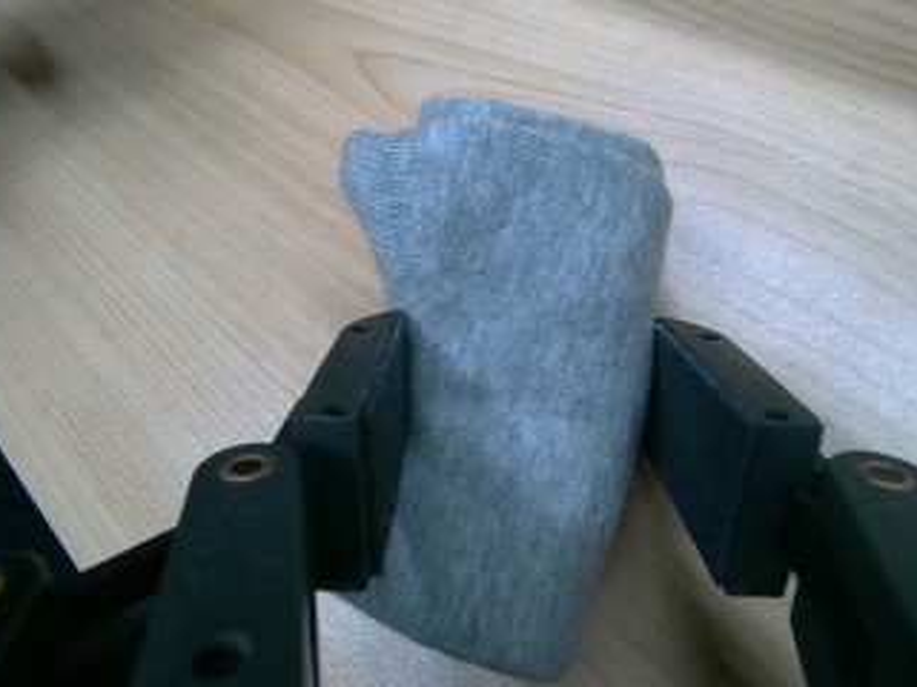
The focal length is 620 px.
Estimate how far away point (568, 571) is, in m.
0.085
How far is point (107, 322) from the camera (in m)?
0.163
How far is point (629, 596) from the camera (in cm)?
10.5
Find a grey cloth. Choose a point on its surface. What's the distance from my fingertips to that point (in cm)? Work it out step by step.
Where the fingertips would meet: at (526, 391), depth: about 11.2 cm
Grey cloth: at (511, 198), depth: about 8.7 cm
Ahead = object depth - fingertip depth = 8.7 - 11.2 = -2.5 cm
Right of the fingertips: about -0.4 cm
Down from the fingertips: about -2.9 cm
Straight-line distance = sqrt(ahead^2 + right^2 + down^2) = sqrt((-2.5)^2 + (-0.4)^2 + (-2.9)^2) = 3.8 cm
